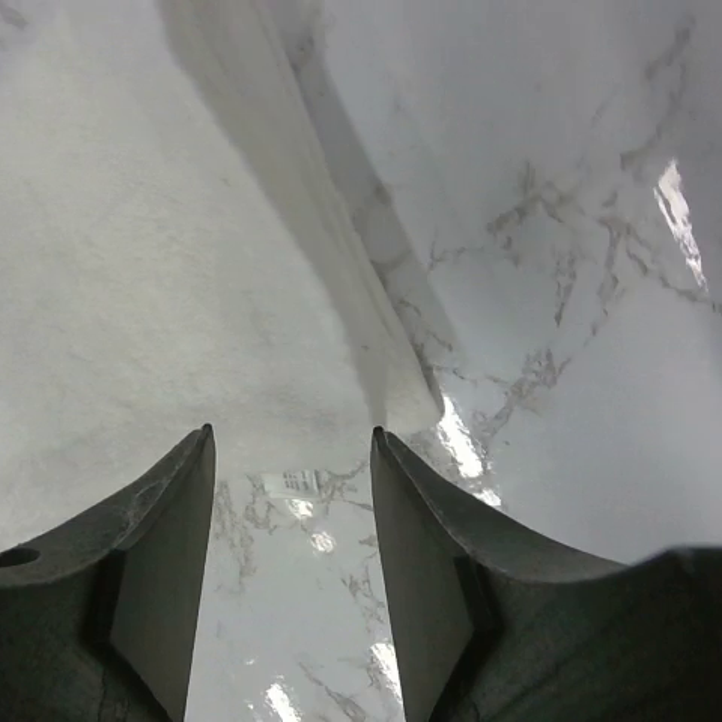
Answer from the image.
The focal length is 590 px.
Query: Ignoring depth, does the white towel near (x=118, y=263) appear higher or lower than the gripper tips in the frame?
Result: higher
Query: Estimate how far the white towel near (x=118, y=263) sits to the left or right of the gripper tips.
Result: 7.2 centimetres left
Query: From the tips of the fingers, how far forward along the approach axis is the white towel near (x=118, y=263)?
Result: about 10.8 centimetres
